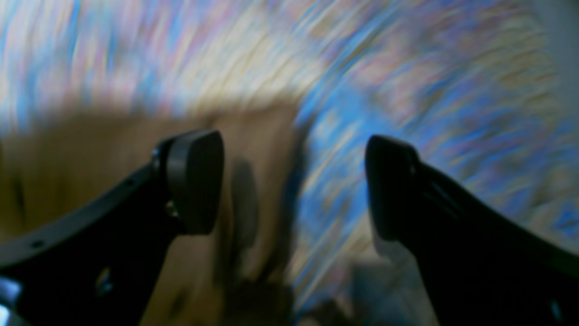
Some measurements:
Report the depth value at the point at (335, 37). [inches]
~8.2 inches
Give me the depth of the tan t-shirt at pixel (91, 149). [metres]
~0.175 metres
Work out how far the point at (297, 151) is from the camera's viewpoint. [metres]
~0.184 metres
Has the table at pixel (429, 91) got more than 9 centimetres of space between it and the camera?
yes
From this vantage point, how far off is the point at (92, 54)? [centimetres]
~19.3 centimetres
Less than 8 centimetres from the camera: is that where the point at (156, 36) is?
no
